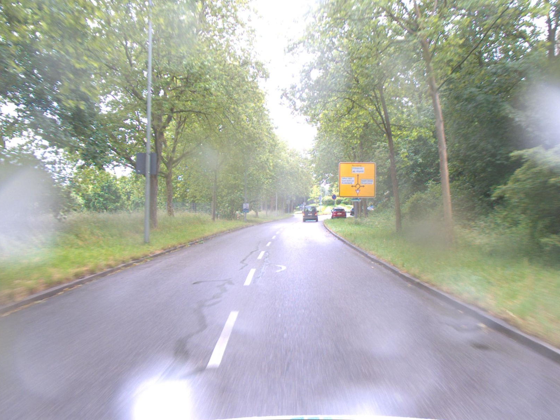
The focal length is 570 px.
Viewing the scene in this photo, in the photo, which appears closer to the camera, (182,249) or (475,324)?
(475,324)

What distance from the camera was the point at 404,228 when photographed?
27691 millimetres

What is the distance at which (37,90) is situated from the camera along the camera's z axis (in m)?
21.2

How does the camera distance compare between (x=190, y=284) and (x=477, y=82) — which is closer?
(x=190, y=284)

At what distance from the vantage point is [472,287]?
960 cm

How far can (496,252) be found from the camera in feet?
50.0

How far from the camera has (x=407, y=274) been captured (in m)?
13.2

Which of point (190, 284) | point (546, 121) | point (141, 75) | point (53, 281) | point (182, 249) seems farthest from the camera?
point (141, 75)

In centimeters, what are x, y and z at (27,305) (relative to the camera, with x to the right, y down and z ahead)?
(-412, 149, 942)

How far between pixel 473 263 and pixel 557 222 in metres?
3.38

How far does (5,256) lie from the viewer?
15.1 meters

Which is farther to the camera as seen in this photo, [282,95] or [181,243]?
[282,95]

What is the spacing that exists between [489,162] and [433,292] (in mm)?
11231

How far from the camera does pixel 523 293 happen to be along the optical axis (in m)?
8.90

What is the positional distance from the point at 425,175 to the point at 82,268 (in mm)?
29660

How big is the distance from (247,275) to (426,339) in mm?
6785

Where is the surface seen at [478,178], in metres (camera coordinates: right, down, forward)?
(8.34, -1.27, 23.45)

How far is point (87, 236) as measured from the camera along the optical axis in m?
22.1

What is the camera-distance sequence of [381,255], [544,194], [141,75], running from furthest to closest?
[141,75]
[381,255]
[544,194]

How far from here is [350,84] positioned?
25550 millimetres

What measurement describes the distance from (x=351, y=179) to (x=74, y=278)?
32.1m

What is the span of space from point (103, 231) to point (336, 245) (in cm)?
1045

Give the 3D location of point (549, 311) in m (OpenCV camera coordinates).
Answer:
(3.67, 1.33, 7.57)
